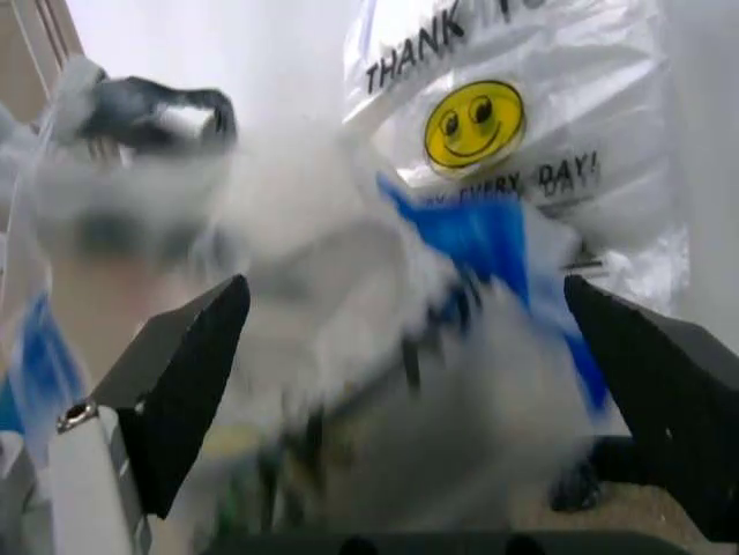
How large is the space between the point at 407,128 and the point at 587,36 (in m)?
0.186

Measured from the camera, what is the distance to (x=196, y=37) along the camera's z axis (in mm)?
624

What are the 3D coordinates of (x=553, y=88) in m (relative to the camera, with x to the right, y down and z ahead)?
(0.173, -0.133, 0.344)

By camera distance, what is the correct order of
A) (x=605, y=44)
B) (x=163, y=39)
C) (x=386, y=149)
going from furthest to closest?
1. (x=163, y=39)
2. (x=386, y=149)
3. (x=605, y=44)

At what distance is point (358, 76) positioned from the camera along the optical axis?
46.6cm

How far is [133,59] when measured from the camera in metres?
0.728

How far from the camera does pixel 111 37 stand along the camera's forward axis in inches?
29.49

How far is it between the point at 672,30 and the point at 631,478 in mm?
381

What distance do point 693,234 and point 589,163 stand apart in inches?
5.07

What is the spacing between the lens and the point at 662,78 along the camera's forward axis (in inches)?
12.23

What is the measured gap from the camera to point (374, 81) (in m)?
0.447

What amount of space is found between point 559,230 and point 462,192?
101 mm

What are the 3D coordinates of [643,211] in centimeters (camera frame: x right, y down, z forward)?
(25.0, -4.7, 33.4)

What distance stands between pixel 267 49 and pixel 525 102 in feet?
1.276

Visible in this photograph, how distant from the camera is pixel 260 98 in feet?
1.946

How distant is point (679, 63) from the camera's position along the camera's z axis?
1.115 feet

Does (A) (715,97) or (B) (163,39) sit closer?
(A) (715,97)

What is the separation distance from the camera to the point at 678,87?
1.129 ft

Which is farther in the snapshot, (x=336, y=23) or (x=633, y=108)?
(x=336, y=23)

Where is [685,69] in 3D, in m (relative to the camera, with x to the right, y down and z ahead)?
(0.292, -0.145, 0.339)

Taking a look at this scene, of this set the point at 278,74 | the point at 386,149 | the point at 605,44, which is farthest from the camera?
the point at 278,74

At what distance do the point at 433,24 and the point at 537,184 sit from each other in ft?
0.540

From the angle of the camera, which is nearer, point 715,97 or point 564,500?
point 715,97
